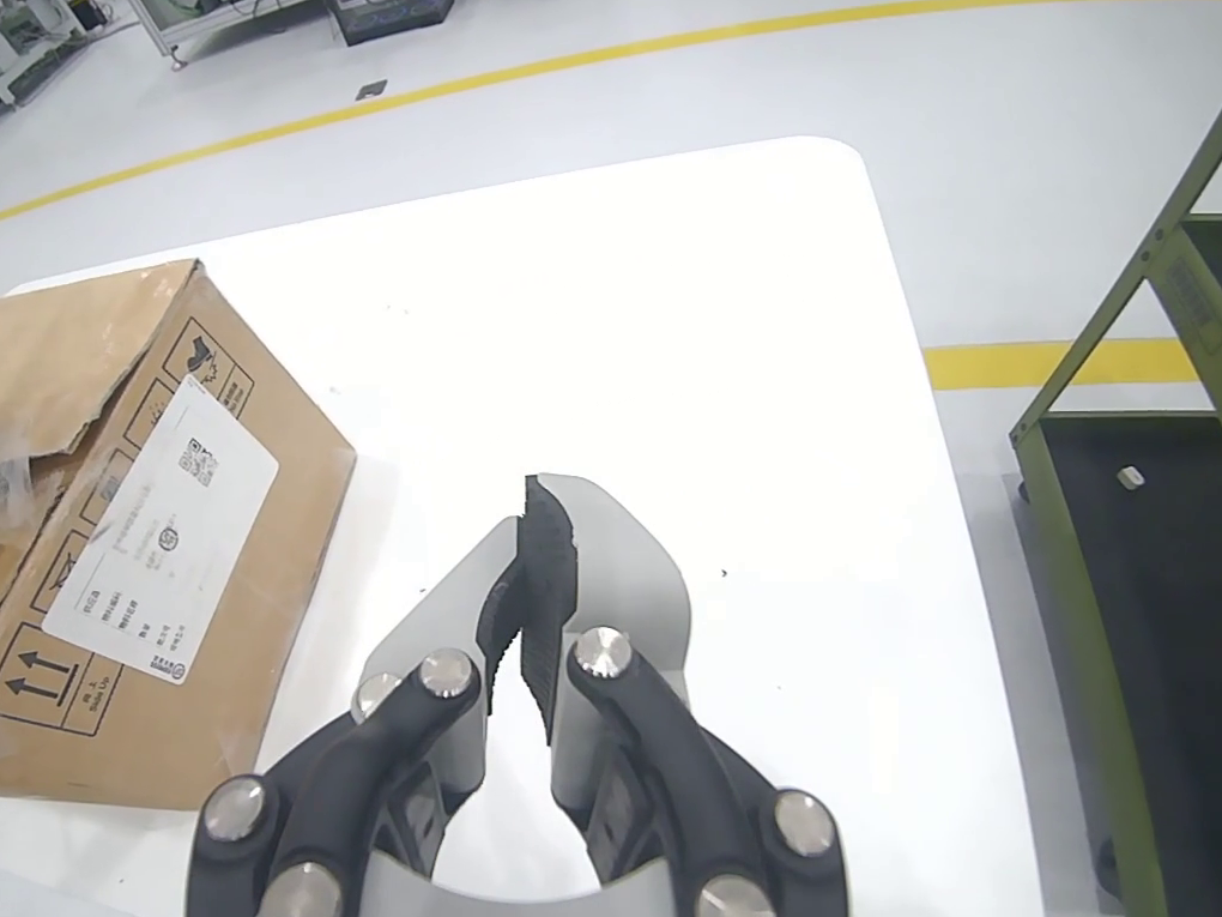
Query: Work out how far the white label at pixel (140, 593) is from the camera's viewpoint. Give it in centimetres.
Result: 25.0 centimetres
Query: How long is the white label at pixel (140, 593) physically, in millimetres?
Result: 127 millimetres
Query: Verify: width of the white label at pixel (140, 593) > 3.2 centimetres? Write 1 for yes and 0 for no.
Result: 1
